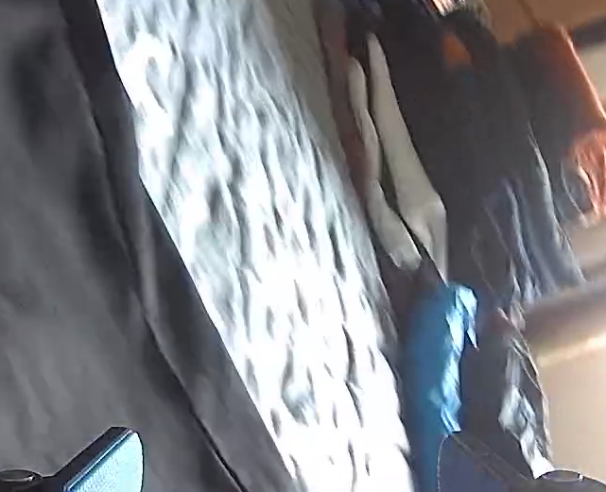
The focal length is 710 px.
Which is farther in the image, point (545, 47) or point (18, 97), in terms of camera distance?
point (545, 47)

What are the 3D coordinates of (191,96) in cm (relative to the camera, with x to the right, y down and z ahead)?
(-6.7, -9.0, 41.6)

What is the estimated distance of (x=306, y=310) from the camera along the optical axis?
0.47 m

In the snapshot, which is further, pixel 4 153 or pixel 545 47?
pixel 545 47

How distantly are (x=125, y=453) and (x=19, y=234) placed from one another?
115 millimetres

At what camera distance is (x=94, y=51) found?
0.27 meters

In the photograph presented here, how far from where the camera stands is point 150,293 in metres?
0.28

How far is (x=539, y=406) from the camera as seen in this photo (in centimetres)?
72.9

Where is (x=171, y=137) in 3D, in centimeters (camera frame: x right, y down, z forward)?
(-7.1, -5.9, 37.5)

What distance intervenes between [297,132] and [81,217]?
0.35 m

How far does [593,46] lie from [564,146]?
1.33 metres

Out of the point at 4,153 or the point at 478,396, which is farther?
the point at 478,396

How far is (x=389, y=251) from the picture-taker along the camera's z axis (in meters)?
0.71

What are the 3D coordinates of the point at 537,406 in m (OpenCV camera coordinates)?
(0.255, 0.172, 0.725)

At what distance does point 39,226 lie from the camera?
0.23 m

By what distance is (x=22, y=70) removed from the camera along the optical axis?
9.47 inches

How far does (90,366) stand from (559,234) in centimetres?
66.9

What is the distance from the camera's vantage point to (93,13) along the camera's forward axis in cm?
26.8

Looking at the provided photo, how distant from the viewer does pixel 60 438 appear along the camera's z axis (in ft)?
0.66

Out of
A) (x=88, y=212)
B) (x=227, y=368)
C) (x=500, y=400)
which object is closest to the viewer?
(x=88, y=212)

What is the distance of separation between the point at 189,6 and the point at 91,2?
0.20m

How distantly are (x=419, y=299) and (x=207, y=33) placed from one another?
34.7cm

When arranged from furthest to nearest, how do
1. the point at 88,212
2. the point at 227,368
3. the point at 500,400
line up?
the point at 500,400, the point at 227,368, the point at 88,212
